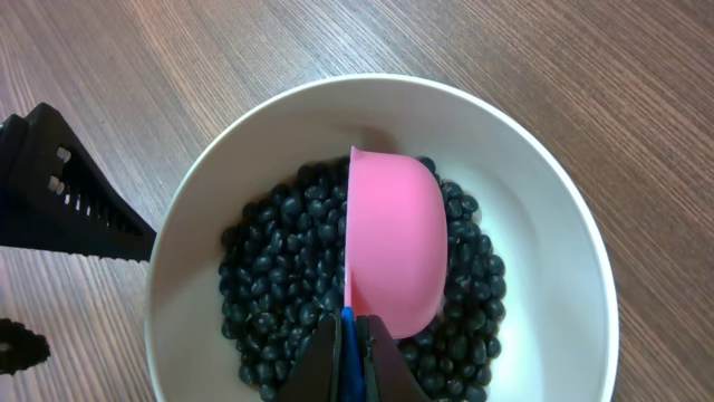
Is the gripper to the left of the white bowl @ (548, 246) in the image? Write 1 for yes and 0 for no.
1
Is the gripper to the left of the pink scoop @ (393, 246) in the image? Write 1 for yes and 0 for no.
1
